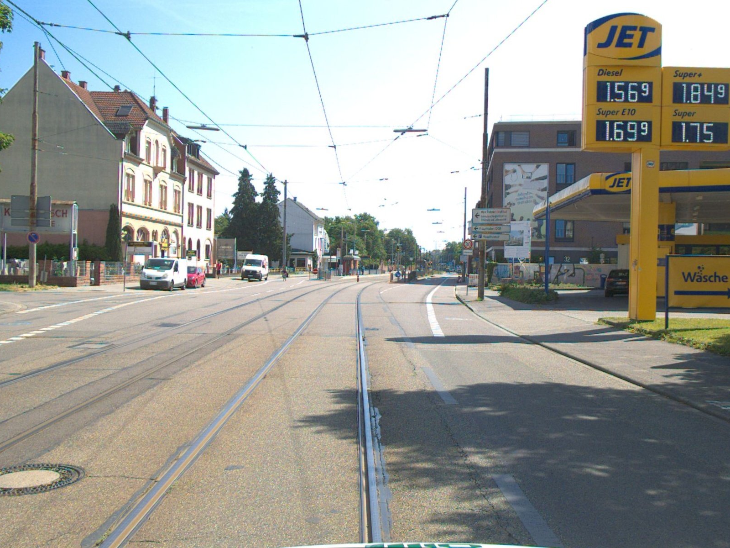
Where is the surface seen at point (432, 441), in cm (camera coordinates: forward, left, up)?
(649, -60, -141)

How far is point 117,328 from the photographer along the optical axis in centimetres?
1723

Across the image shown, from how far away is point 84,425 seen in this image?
683 centimetres

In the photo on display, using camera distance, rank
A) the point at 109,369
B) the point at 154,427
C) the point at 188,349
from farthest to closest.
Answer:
the point at 188,349 → the point at 109,369 → the point at 154,427

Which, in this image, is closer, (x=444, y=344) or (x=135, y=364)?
(x=135, y=364)

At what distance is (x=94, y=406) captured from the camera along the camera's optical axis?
26.1 feet

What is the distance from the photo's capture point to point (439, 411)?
7796mm

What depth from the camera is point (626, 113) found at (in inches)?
774

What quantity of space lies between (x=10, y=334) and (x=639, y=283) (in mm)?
15365

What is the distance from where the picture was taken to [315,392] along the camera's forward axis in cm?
901

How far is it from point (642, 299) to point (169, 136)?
2214 inches

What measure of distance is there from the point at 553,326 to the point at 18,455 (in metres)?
16.6

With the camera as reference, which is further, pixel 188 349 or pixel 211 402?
pixel 188 349

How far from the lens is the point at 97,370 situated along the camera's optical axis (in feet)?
33.8

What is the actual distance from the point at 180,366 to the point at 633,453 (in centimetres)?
692

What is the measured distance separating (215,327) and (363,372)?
7991 millimetres

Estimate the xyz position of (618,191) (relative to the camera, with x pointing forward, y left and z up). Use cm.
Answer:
(3177, -1103, 344)

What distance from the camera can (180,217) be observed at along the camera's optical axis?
7204cm

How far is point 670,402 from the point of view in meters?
8.71

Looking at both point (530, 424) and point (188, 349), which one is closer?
point (530, 424)

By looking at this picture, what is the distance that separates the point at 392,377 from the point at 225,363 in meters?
2.81

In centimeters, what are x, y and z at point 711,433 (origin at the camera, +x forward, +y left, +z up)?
(695, -331, -145)

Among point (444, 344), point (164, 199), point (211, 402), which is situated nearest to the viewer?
point (211, 402)
